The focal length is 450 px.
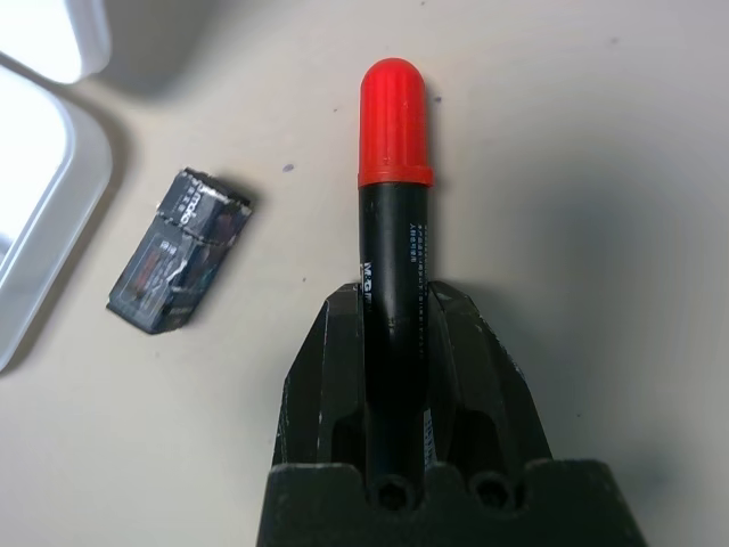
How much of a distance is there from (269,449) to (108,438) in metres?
0.045

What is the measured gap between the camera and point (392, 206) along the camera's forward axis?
108 mm

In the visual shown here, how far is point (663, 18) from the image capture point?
117 millimetres

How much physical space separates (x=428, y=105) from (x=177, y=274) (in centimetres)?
8.0

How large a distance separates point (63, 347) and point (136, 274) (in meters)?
0.036

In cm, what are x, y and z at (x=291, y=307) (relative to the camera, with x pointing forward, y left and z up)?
(12.3, 1.8, -0.9)

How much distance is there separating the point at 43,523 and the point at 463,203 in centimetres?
14.5

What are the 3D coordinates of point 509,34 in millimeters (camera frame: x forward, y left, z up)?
(121, -41, 64)

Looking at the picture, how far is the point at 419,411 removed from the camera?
0.108 m

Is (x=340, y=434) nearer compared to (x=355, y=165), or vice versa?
(x=340, y=434)

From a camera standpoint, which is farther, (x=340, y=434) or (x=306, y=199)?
(x=306, y=199)

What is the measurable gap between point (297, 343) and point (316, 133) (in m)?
0.058

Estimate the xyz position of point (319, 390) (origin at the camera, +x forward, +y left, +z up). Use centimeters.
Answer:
(8.6, 0.7, -2.2)

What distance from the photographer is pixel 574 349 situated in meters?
0.116

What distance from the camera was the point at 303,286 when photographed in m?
0.123

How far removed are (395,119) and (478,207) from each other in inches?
1.25

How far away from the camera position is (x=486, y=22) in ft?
0.398

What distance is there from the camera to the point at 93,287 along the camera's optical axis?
5.01 inches

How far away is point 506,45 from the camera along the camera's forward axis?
4.74 inches

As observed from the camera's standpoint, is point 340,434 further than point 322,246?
No

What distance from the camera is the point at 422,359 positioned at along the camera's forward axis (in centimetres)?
10.8
